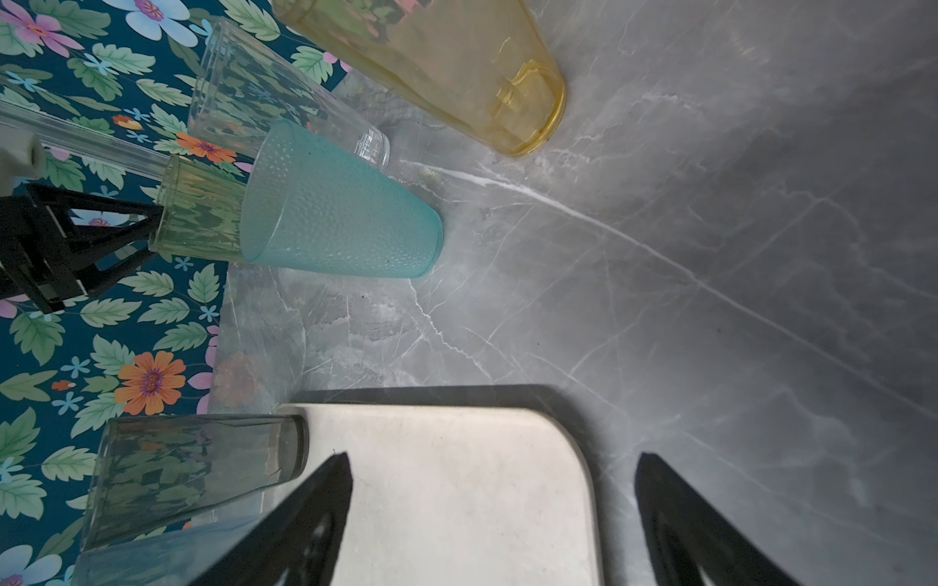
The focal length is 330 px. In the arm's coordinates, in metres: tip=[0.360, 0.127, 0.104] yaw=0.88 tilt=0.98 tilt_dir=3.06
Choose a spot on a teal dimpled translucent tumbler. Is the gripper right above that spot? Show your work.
Teal dimpled translucent tumbler: at (327, 216)
Where the gripper would land: (605, 435)
Gap right in the picture ≈ -0.106 m
Gap up in the picture ≈ 0.107 m
Picture right, in the arm's axes = (cos(yaw), sin(yaw)) = (cos(0.88), sin(0.88)) = (0.637, 0.771)
Picture up, in the arm's axes = (-sin(yaw), cos(yaw)) = (-0.771, 0.637)
Move = gap right × picture right + gap up × picture up = -0.106 × (0.637, 0.771) + 0.107 × (-0.771, 0.637) = (-0.150, -0.014) m
Goal = tip + move = (0.360, 0.127) + (-0.150, -0.014) = (0.210, 0.113) m
Length of the move = √((-0.150)² + (-0.014)²) = 0.151 m
Lined up (within 0.02 m)? 0.151 ≥ 0.02, so no
